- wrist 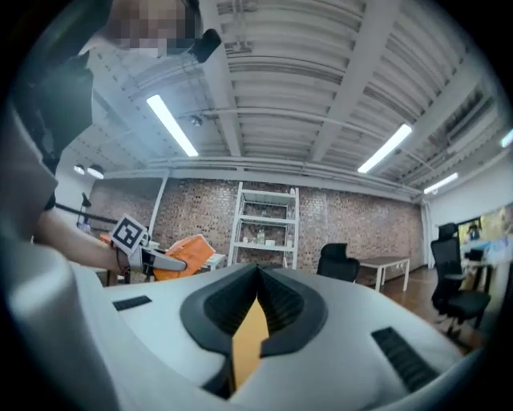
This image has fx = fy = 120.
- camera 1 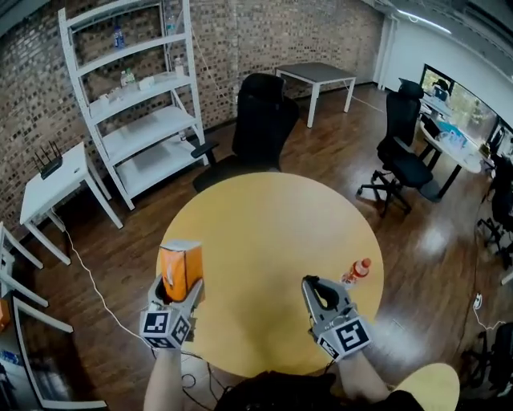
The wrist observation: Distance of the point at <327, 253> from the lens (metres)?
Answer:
About 1.05m
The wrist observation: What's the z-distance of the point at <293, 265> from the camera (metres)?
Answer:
About 1.62m
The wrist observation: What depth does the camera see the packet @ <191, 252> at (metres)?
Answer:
About 0.28m
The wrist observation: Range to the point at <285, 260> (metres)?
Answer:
About 2.09m
